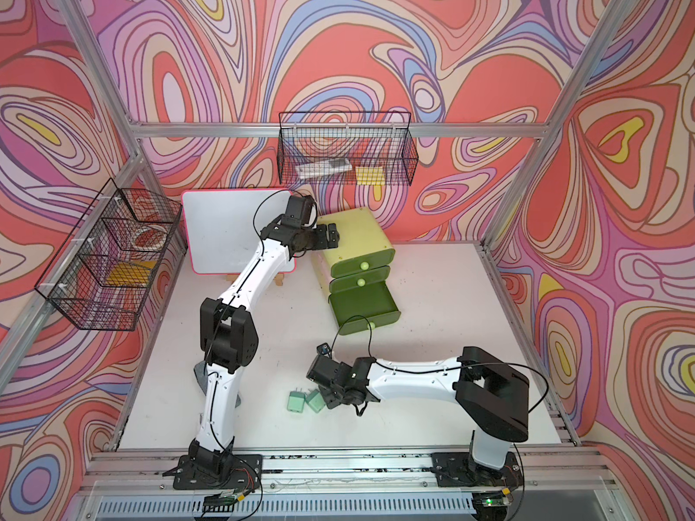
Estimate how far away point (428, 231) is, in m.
1.230
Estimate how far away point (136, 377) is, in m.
0.949
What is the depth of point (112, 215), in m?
0.808
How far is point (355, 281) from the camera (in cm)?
96.7
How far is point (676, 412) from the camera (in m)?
0.600
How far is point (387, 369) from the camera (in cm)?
58.4
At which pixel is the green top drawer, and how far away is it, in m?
(383, 257), 0.922 m
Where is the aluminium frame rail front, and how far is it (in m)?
(135, 475), 0.760 m
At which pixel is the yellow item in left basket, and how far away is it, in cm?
(125, 273), 72.9 cm
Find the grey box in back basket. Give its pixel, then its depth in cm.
(311, 168), 90.6 cm
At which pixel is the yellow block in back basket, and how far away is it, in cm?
(368, 173), 92.2 cm
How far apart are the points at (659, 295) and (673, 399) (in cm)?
19.7
